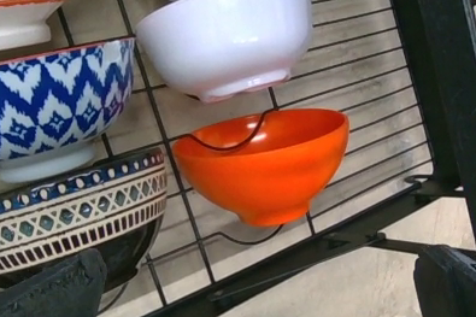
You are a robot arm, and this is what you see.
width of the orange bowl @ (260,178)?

9.1 cm or so.

